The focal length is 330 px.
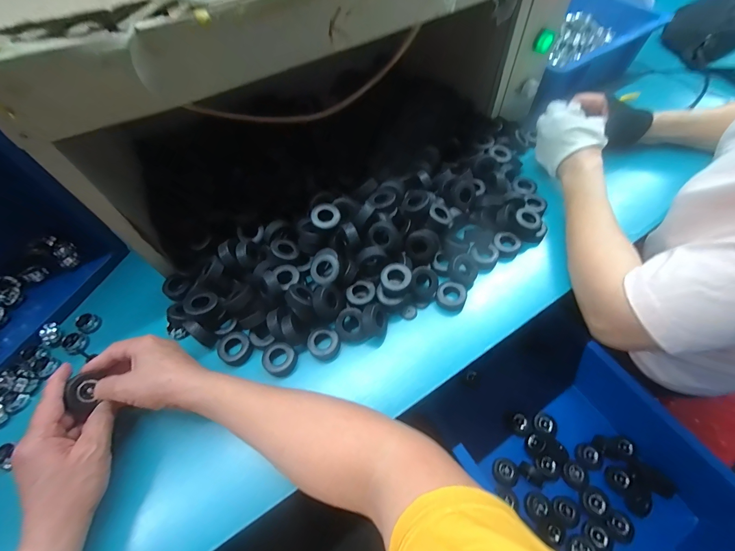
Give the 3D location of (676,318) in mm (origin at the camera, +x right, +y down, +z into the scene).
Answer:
(292, 40, 307)

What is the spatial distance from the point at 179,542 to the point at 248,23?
482 mm

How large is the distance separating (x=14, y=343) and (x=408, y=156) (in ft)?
1.967

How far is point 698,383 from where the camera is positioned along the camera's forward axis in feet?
1.594

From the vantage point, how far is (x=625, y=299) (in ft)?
1.106

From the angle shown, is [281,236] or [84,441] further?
[281,236]

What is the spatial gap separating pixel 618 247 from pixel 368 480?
14.74 inches

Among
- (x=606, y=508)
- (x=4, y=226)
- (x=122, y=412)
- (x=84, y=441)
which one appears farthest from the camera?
(x=606, y=508)

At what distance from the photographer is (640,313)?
325 millimetres

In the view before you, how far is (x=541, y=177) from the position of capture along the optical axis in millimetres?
549

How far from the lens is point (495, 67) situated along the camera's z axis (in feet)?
1.714

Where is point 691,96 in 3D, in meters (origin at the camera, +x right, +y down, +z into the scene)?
(0.671, -0.372, 0.673)

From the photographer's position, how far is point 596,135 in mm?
456

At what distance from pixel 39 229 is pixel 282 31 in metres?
0.440

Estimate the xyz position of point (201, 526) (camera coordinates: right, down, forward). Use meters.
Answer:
(-0.159, 0.239, 0.310)

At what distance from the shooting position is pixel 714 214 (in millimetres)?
357

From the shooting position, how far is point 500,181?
47.1cm

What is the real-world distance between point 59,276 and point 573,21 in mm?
1130

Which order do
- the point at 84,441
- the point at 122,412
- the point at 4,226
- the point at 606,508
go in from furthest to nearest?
the point at 606,508 > the point at 4,226 > the point at 122,412 > the point at 84,441

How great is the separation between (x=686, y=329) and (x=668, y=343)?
2.1cm

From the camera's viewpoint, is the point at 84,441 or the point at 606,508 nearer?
the point at 84,441

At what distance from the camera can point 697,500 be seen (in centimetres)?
48.7

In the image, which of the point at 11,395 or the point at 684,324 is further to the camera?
the point at 11,395
